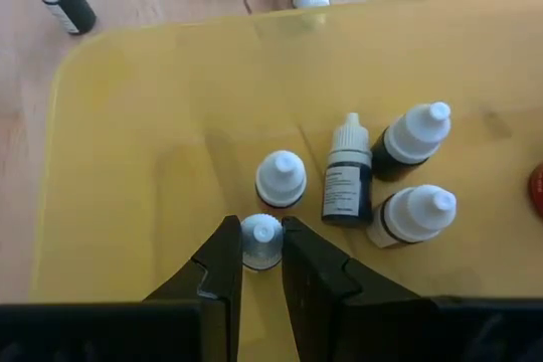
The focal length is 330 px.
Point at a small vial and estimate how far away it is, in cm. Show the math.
Position in the image: (262, 236)
Endpoints: (262, 214), (262, 269)
Apparent size = 269 - 214 = 55 px
True size: about 1.7 cm
Depth = focal length * true size / apparent size = 330 * 1.7 / 55 = 10.2 cm
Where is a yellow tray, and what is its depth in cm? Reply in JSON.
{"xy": [182, 99], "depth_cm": 16.4}
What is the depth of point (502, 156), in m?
0.141
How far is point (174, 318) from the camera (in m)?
0.035
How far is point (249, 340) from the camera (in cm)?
12.9
